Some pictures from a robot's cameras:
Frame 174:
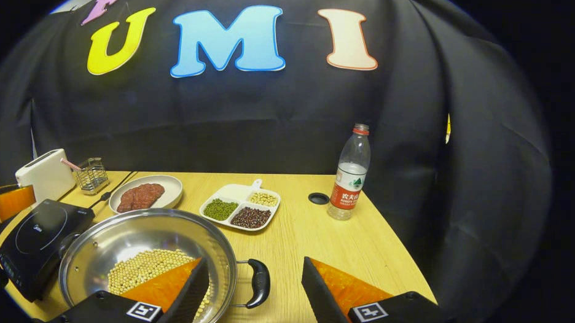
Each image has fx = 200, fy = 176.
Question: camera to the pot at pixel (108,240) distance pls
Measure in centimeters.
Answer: 21.7

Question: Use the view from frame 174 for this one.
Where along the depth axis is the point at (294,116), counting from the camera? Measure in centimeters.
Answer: 61.0

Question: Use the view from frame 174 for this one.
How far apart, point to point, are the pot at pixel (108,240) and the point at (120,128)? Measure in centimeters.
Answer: 54.7

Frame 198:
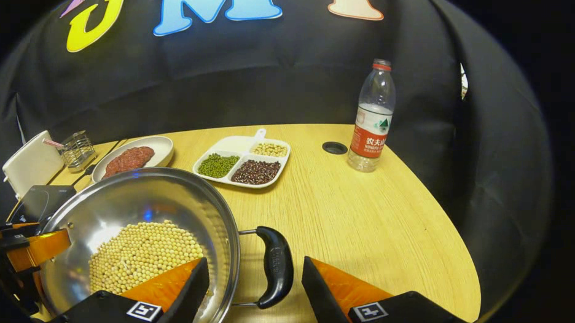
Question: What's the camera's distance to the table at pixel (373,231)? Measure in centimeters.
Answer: 23.7

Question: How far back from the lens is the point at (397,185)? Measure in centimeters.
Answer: 32.7

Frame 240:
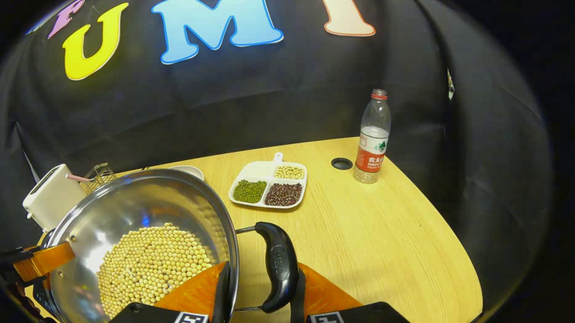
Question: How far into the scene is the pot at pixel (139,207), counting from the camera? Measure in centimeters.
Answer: 20.6

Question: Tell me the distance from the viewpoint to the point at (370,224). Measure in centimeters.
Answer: 33.1

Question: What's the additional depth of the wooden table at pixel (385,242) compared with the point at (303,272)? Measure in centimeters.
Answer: 17.9

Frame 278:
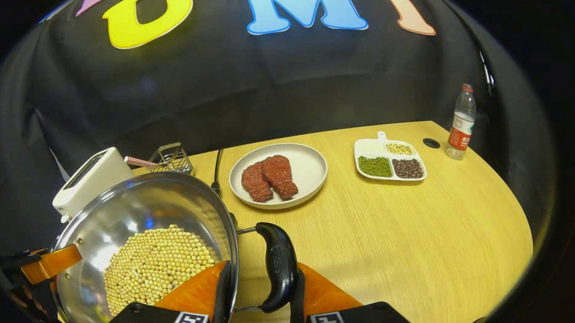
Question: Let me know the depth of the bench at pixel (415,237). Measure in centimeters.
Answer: 25.4

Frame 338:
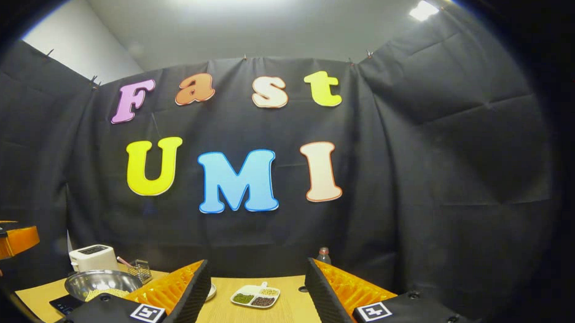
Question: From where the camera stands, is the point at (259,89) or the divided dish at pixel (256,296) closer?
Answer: divided dish at pixel (256,296)

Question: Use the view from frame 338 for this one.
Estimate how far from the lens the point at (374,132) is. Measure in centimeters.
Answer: 98.1

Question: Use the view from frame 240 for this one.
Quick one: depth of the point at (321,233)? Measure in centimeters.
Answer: 32.3

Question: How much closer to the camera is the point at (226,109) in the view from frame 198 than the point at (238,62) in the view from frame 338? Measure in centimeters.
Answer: 60.9

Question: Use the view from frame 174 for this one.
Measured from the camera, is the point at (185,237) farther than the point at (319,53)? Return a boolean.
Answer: false

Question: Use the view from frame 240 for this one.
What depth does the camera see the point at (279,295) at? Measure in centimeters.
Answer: 8.7

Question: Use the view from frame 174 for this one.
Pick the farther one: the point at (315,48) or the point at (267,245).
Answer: point at (315,48)

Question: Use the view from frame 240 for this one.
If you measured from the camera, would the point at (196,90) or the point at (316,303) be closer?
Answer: point at (316,303)

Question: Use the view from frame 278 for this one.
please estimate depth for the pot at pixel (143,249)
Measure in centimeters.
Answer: 17.5

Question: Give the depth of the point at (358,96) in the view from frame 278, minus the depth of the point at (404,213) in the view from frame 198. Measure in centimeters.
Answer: 30.6

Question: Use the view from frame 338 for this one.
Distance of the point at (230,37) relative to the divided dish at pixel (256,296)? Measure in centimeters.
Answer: 267.7

